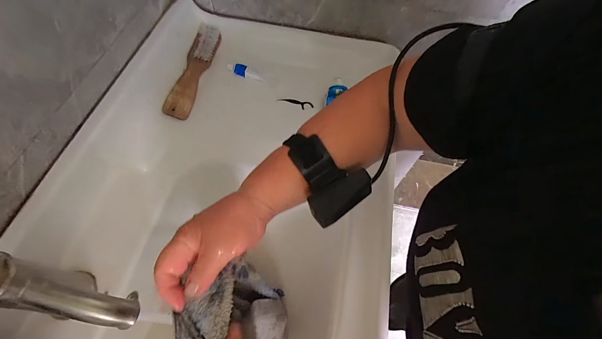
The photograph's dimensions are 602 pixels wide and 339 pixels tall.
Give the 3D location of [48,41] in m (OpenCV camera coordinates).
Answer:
(-0.296, -0.149, 0.334)

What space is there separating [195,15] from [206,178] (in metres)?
0.313

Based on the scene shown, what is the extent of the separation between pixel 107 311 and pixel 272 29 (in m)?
0.531

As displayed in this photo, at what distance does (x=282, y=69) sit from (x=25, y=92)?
389mm

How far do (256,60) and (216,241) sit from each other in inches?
16.29

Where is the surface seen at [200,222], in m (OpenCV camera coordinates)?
(-0.097, 0.051, 0.275)

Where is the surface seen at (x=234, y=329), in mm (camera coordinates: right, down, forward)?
(-70, 167, 298)

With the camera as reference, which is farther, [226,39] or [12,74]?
[226,39]

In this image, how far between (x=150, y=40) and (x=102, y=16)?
10.8cm

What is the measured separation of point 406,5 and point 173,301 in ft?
1.939

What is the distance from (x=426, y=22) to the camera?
547 mm

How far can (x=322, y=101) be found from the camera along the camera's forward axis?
0.548 metres

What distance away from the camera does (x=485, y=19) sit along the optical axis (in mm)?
525

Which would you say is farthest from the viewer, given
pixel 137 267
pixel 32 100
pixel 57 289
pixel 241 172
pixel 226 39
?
pixel 226 39

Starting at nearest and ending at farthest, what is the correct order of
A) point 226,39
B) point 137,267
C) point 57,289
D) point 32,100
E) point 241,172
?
point 57,289
point 32,100
point 137,267
point 241,172
point 226,39

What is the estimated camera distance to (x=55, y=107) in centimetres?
35.8

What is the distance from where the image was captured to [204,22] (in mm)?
548

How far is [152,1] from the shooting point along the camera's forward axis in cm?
49.5

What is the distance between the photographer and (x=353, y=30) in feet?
1.868

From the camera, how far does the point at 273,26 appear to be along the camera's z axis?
571 millimetres

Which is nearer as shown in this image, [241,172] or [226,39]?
[241,172]

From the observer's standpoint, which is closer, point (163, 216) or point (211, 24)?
point (163, 216)

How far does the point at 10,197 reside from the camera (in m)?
0.329
